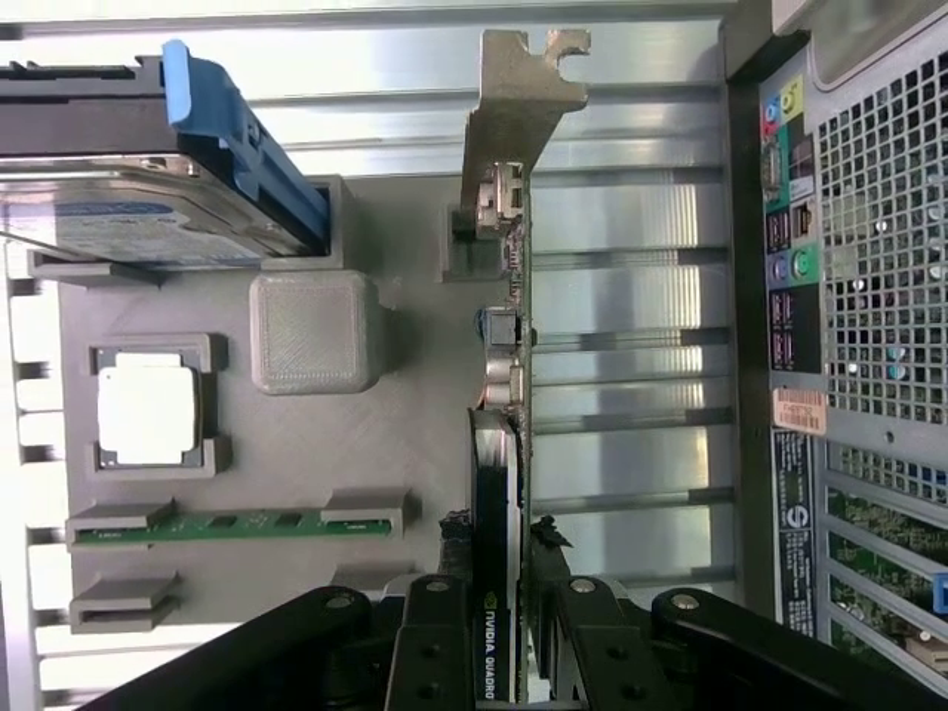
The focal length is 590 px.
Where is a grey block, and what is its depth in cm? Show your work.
Position in the image: (137, 603)
Opposite edges: (123, 580), (125, 632)
Apparent size = √((125 - 123)² + (632 - 580)²) = 52 px
Real size ≈ 2.4 cm
Distance from the camera = focal length × real size / apparent size = 590 × 2.4 / 52 = 27.2 cm
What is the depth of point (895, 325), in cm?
19.3
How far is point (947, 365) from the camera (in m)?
0.175
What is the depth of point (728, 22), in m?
0.265
